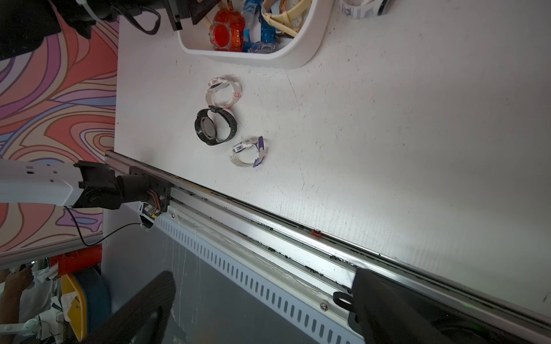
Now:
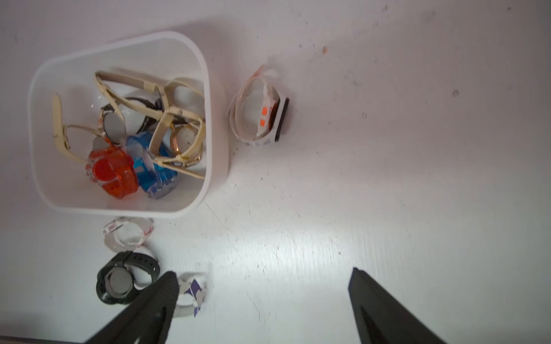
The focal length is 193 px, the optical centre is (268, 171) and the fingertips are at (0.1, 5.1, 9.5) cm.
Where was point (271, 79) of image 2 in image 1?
out of view
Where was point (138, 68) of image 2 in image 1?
out of view
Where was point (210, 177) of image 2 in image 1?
[304, 33]
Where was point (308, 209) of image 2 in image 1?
[385, 95]
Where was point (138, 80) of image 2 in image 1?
out of view
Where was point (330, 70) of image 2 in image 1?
out of view
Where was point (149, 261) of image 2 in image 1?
[231, 118]
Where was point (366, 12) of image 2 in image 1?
out of view
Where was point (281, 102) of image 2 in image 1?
out of view
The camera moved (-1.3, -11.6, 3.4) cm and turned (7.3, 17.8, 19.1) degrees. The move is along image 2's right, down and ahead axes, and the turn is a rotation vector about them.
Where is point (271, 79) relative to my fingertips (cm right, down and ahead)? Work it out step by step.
Match in image 1: out of view, so can't triangulate
Depth by eye ≈ 22.0 cm
Right of the camera ≈ 0.3 cm
Down from the camera ≈ -9.8 cm
Offset = (right, down, depth) − fingertips = (0.3, -9.8, 22.0) − (0.1, 5.1, 9.5) = (0.2, -14.9, 12.5) cm
Between the fingers? no
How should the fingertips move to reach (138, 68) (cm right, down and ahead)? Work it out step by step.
Match in image 1: out of view, so can't triangulate
Depth by eye ≈ 23.0 cm
Right of the camera ≈ -15.5 cm
Down from the camera ≈ -11.5 cm
Offset = (right, down, depth) − fingertips = (-15.5, -11.5, 23.0) − (0.1, 5.1, 9.5) = (-15.6, -16.6, 13.5) cm
Between the fingers? no
